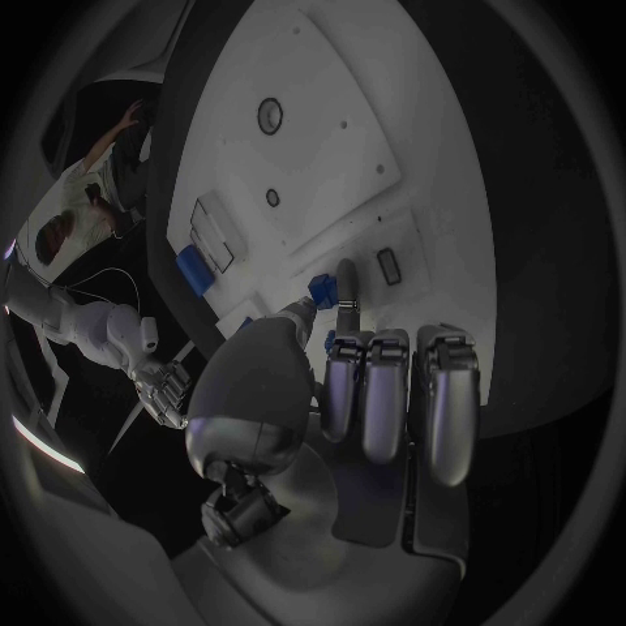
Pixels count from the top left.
closer to camera (the spot at (324, 184) vs the spot at (398, 299)) - the spot at (324, 184)
the spot at (324, 184) to the spot at (317, 271) dist - 5.9 cm
estimated depth of the spot at (368, 214) - 11.5 cm
nearest to cam (the spot at (311, 178)|the spot at (317, 271)) - the spot at (311, 178)
est. distance the spot at (398, 299) to the spot at (311, 178) - 9.7 cm
distance between the spot at (344, 228) and the spot at (254, 161) - 8.5 cm
the spot at (254, 161) depth value - 11.7 cm
the spot at (344, 228) depth (from camera) - 12.8 cm
